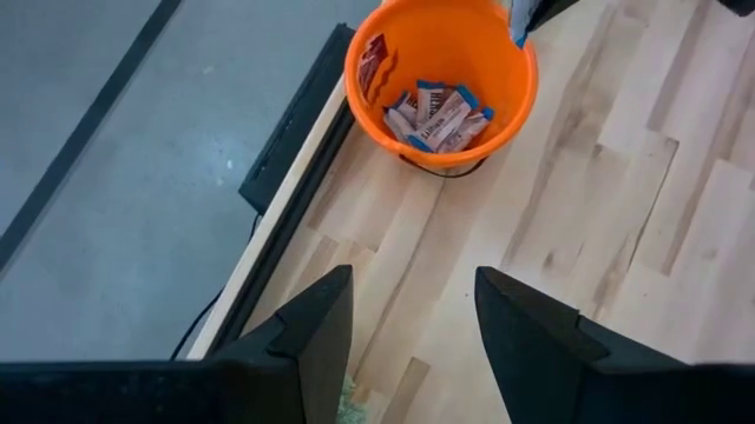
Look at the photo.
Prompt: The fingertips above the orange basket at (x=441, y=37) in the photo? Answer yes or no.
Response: no

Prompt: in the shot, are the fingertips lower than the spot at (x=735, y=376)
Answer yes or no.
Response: no

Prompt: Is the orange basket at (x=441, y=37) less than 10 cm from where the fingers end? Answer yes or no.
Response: no

